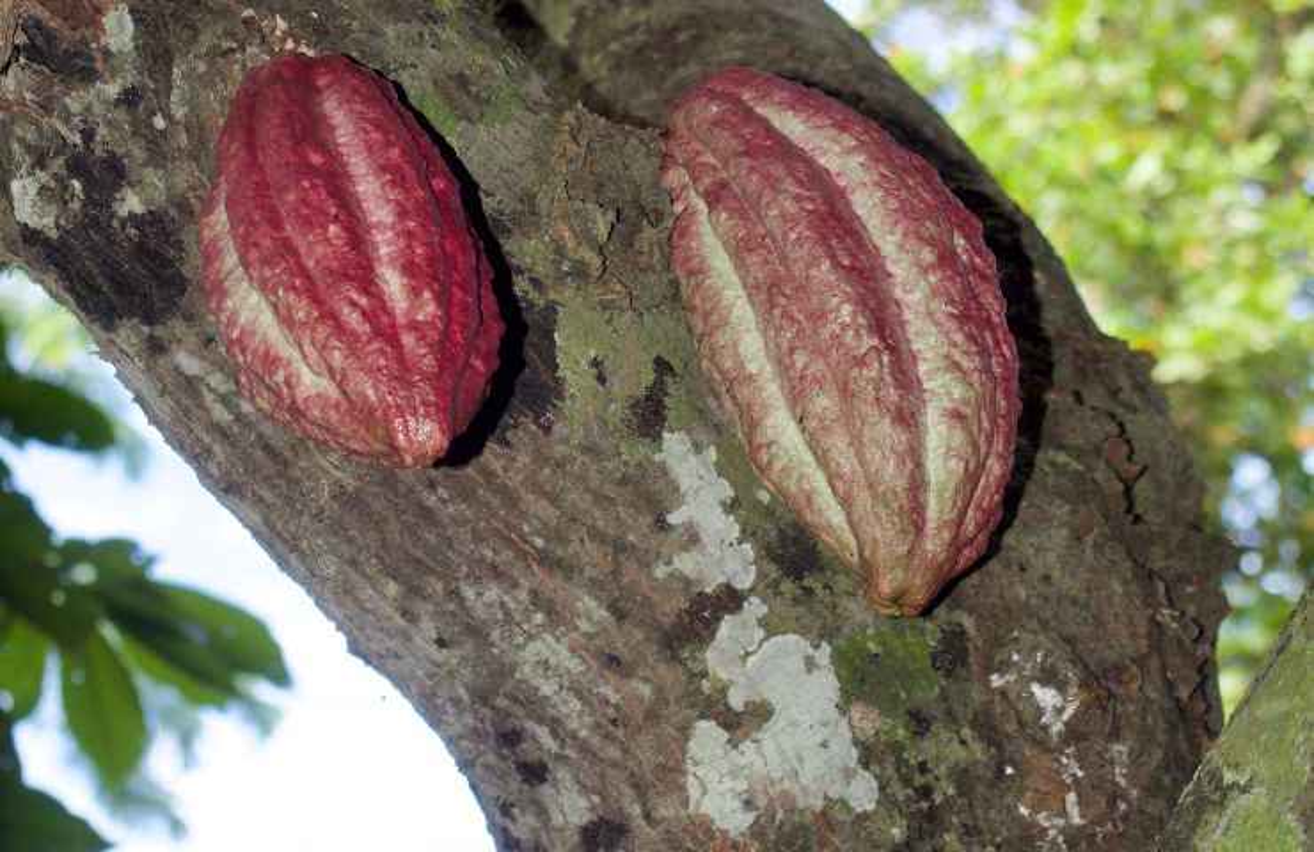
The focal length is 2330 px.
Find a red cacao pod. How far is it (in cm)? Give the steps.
Pixel: (844, 329)
Opposite edges: (732, 68), (956, 574)
Apparent span = sqrt((956 - 732)^2 + (574 - 68)^2) = 553 px
Actual span ≈ 17.0 cm
Distance = focal length * actual span / apparent span = 2330 * 17.0 / 553 = 71.6 cm
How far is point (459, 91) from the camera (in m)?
0.776
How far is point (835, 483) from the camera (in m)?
0.704
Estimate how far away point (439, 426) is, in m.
0.687
